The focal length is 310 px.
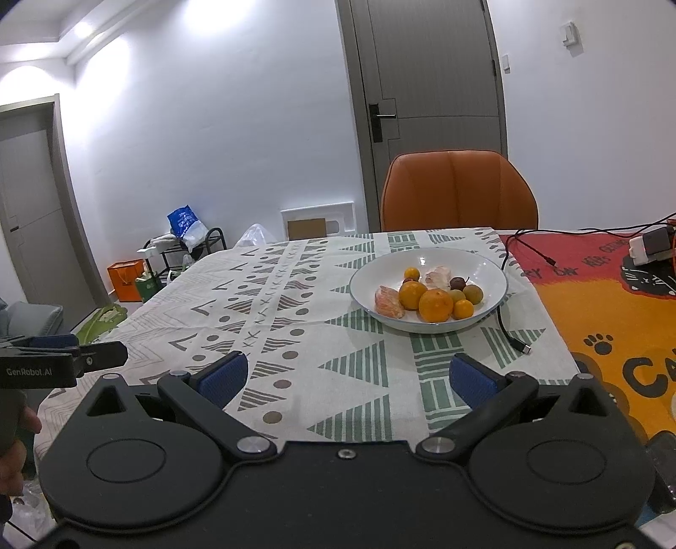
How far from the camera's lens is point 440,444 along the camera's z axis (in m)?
0.056

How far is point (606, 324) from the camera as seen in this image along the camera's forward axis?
305 mm

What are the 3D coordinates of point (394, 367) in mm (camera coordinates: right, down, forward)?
(49, 92, 315)

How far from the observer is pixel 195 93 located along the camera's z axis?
164.3 cm

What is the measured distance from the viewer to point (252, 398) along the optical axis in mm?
293

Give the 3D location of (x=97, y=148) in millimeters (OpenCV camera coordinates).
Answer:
(-2099, -1089, 1850)

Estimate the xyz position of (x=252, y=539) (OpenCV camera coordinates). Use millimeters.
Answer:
(-14, 38, 33)

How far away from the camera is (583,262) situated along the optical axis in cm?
45.9

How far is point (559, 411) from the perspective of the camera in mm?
60

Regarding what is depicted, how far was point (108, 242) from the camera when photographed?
2.222m

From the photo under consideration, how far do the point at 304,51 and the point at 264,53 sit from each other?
25.7 centimetres

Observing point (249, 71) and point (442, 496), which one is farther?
point (249, 71)

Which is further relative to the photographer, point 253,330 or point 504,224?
point 504,224

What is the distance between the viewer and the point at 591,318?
324 millimetres

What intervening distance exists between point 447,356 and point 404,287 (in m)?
0.112

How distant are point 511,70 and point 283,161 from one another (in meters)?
1.442

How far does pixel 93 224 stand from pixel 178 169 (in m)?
1.148

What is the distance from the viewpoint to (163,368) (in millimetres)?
346

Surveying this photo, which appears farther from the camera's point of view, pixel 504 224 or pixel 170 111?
pixel 170 111

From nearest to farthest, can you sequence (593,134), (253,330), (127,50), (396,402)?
(396,402)
(253,330)
(593,134)
(127,50)

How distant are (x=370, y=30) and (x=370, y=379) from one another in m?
1.874

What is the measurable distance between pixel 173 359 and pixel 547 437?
41.8 cm

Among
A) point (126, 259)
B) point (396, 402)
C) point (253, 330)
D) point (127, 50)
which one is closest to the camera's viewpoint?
point (396, 402)
